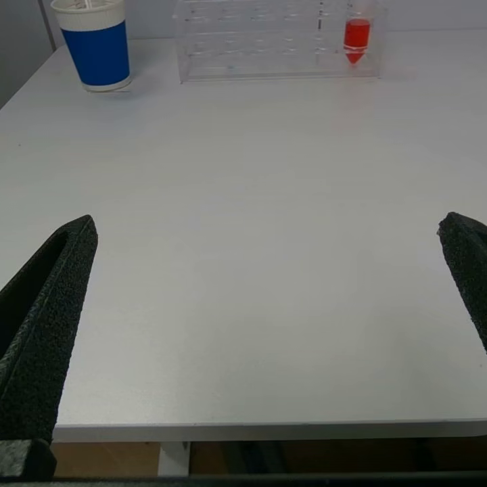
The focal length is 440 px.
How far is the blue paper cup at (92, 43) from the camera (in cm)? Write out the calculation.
Real size ~ 6.4 cm
Edge pixels: (68, 46), (126, 41)
Apparent size = sqrt((126 - 68)**2 + (46 - 41)**2) = 58 px
Distance = focal length * real size / apparent size = 440 * 6.4 / 58 = 48.6 cm
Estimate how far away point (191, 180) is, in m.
0.37
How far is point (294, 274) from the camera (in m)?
0.28
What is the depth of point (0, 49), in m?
0.73
